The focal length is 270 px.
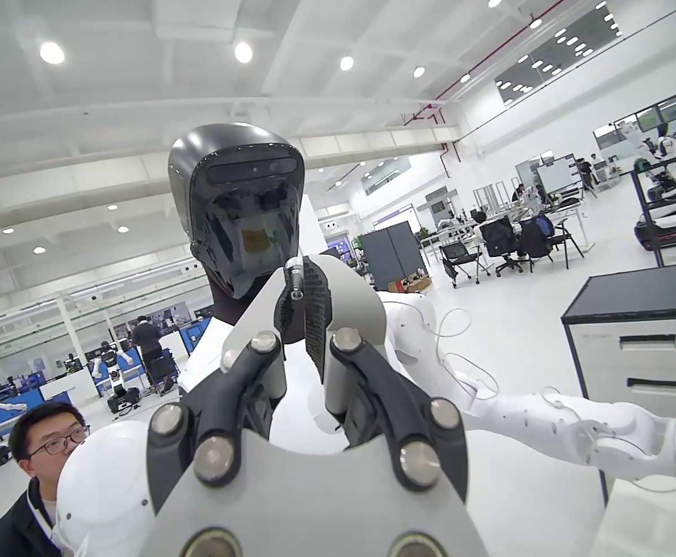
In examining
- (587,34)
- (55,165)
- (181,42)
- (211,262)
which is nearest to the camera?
(211,262)

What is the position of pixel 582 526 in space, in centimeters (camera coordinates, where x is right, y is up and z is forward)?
(82.5, -83.5, 85.5)

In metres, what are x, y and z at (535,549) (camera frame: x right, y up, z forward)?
(0.675, -0.921, 0.871)

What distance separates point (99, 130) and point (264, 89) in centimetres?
239.1

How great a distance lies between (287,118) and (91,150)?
3.103 meters

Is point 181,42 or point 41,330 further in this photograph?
point 41,330

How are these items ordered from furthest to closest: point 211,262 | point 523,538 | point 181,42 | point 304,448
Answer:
point 181,42
point 523,538
point 211,262
point 304,448

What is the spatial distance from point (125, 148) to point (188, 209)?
507.4 cm

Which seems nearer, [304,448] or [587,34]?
[304,448]

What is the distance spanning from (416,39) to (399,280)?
12.561ft

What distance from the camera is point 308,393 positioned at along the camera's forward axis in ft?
1.015

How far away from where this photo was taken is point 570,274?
2.823 metres

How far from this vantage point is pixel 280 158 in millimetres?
317

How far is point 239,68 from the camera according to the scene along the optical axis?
3.467 meters

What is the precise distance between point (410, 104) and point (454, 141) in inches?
48.34

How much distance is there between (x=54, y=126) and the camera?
9.786 feet

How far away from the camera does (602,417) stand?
0.388m

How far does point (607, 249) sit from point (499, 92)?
366.9cm

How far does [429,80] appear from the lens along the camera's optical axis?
517.5 centimetres

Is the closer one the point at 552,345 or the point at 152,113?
the point at 552,345

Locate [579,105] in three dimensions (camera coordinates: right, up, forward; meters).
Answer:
(3.491, 2.501, 3.767)

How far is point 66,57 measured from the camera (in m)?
2.377

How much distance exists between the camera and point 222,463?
53 mm
